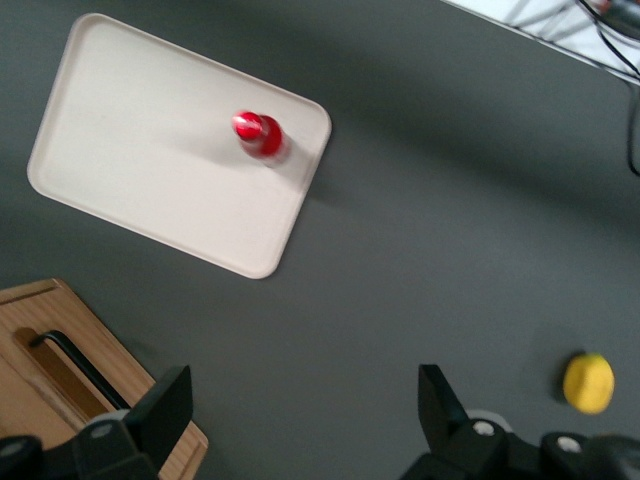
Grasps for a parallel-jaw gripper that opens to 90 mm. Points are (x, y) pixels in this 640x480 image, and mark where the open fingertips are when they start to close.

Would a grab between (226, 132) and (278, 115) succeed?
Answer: Yes

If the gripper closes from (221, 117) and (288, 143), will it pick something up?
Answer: Yes

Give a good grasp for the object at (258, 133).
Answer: [[248, 102], [265, 161]]

